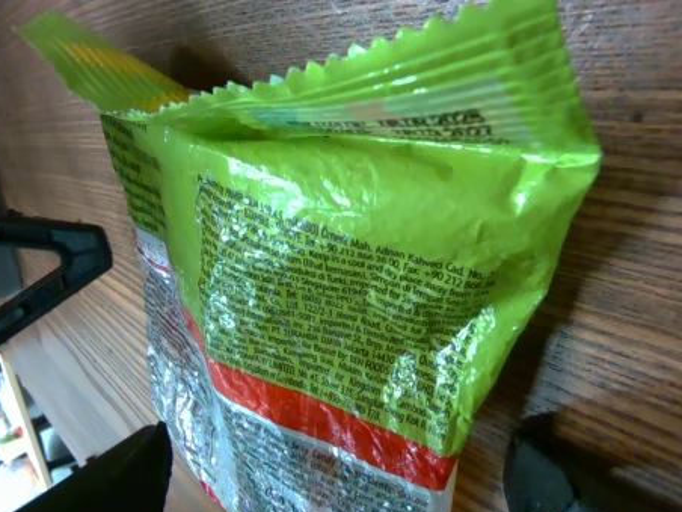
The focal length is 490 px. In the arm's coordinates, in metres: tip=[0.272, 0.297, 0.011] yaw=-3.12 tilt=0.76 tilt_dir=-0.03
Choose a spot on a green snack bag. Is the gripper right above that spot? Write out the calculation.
Green snack bag: at (355, 191)
Going straight down, the gripper lands at: (347, 443)
Gap right in the picture ≈ 0.002 m
Gap up in the picture ≈ 0.051 m
Picture right, in the arm's axes = (cos(yaw), sin(yaw)) = (cos(-3.12), sin(-3.12)) = (-1.000, -0.022)
Picture up, in the arm's axes = (-sin(yaw), cos(yaw)) = (0.022, -1.000)
Move = gap right * picture right + gap up * picture up = 0.002 * (-1.000, -0.022) + 0.051 * (0.022, -1.000) = (-0.001, -0.051) m
Goal = tip + move = (0.272, 0.297) + (-0.001, -0.051) = (0.271, 0.246) m
Distance to move = sqrt((-0.001)^2 + (-0.051)^2) = 0.051 m
Lined up (within 0.02 m)? 0.051 >= 0.02, so no
